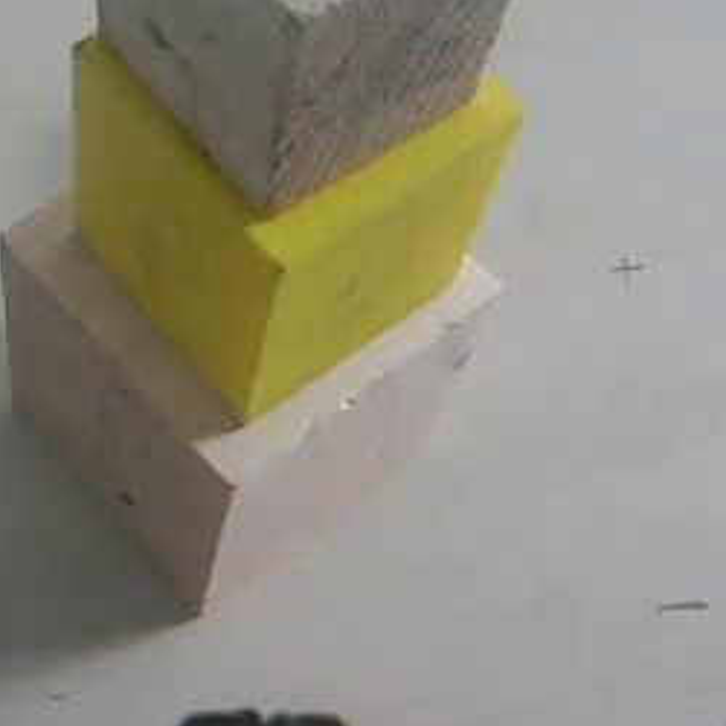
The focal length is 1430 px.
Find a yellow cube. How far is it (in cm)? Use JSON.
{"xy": [262, 300], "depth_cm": 25.1}
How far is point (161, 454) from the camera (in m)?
0.307
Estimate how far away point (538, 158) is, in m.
0.436
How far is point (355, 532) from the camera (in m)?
0.371
